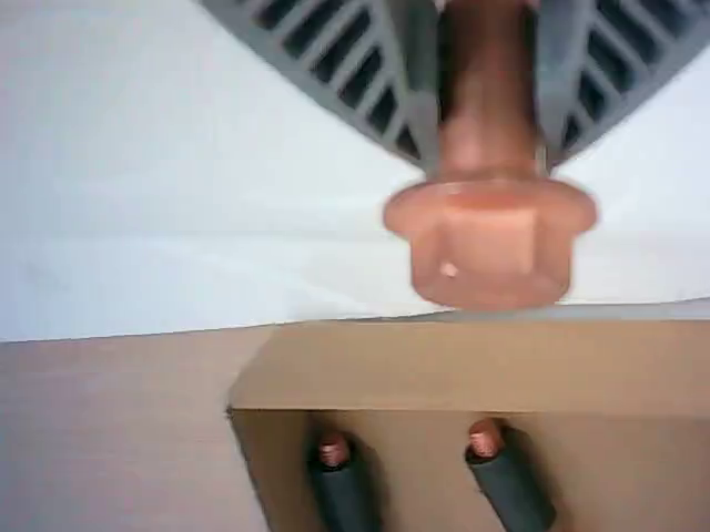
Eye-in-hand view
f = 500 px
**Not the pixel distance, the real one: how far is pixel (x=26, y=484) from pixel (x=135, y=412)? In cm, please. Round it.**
~5 cm

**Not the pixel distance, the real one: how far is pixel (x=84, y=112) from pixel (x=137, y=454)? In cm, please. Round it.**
~16 cm

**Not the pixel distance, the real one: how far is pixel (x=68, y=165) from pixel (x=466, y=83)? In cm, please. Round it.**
~24 cm

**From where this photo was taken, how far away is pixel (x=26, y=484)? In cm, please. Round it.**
Roughly 20 cm.

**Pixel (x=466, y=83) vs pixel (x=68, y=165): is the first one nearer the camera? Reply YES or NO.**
YES.

